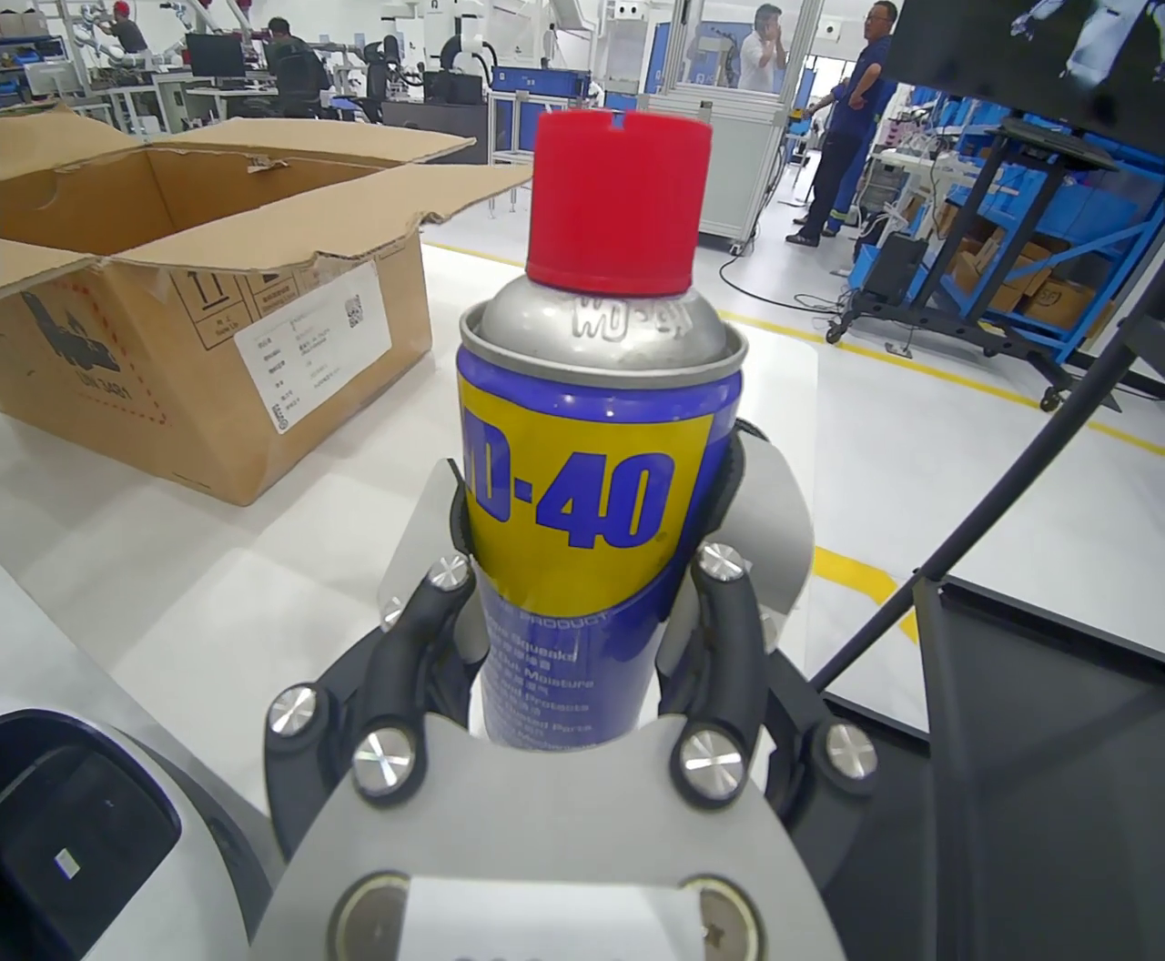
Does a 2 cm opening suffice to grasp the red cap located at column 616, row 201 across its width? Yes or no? No.
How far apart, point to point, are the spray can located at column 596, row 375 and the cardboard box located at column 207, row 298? 24.9 cm.
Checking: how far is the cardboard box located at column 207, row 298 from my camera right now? 22.0 cm.
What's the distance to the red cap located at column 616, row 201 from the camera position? 7.2 cm.
